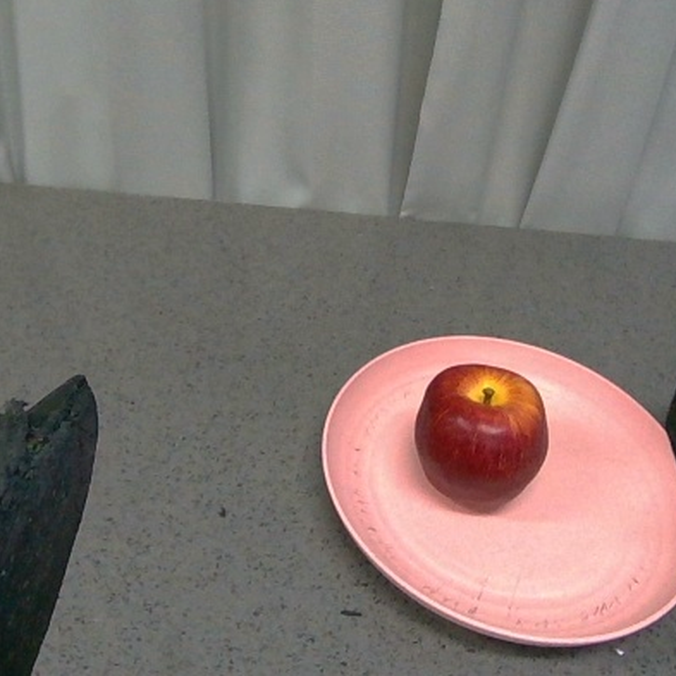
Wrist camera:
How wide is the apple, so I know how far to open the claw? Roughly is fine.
about 0.07 metres
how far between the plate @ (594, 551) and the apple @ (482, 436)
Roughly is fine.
about 0.10 metres
